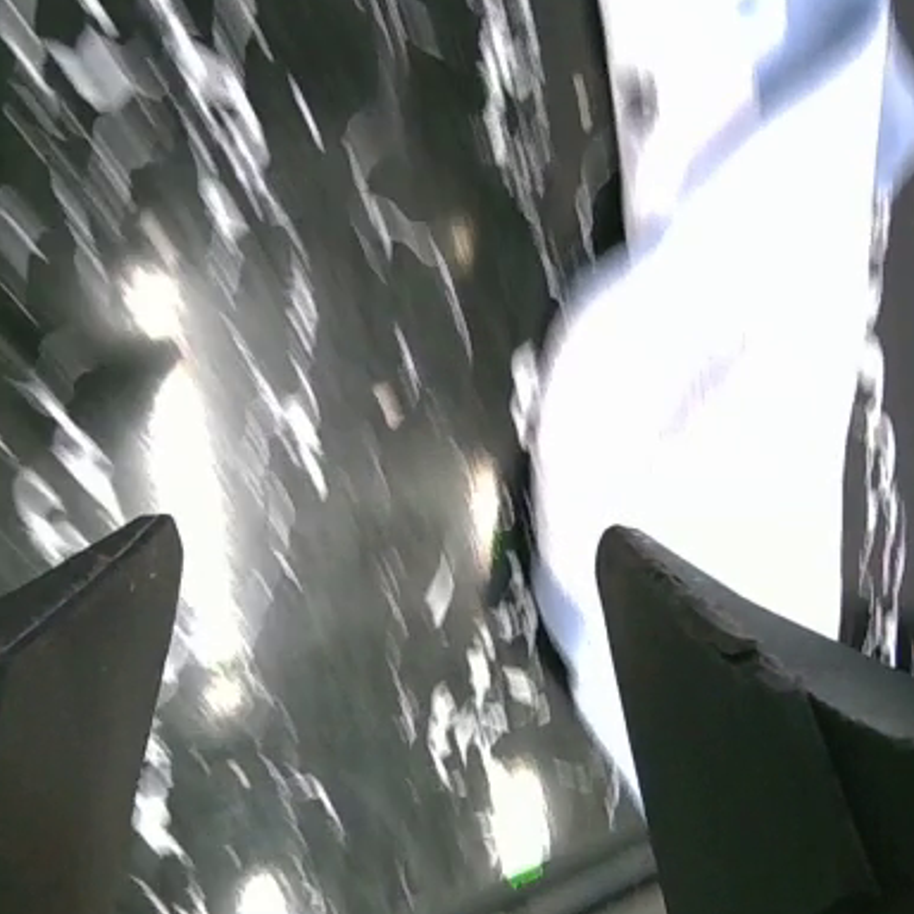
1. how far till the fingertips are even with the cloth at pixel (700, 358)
It's 17.4 centimeters.
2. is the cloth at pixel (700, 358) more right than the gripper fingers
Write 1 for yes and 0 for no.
1
